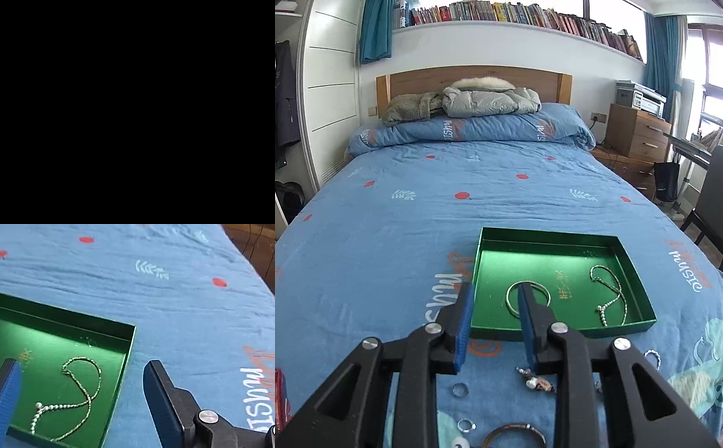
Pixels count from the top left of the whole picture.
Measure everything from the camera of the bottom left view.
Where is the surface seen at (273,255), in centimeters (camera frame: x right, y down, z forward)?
(89.1, -46.0, 147.3)

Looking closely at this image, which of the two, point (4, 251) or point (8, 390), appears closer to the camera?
point (8, 390)

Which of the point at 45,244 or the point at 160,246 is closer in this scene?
the point at 45,244

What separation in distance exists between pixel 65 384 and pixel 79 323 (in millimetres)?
117

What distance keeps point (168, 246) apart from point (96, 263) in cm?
27.0

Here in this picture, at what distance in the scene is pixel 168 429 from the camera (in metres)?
0.082

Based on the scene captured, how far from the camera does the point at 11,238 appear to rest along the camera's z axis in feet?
2.138

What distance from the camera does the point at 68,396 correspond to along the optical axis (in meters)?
0.335

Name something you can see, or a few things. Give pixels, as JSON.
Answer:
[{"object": "shallow green tray", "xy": [106, 413]}, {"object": "chain necklace", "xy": [88, 399]}]

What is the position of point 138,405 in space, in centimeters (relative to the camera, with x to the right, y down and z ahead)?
(0.4, 9.4, 34.9)

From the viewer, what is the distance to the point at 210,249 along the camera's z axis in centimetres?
81.6

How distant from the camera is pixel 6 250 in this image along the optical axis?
0.596m

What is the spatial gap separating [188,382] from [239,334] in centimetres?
18.0

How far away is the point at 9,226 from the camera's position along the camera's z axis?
0.718 meters

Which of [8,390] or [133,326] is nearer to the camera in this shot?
[8,390]

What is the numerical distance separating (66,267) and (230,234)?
1145 millimetres

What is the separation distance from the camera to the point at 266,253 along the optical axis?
4.806 ft

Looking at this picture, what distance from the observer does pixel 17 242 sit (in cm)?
63.8
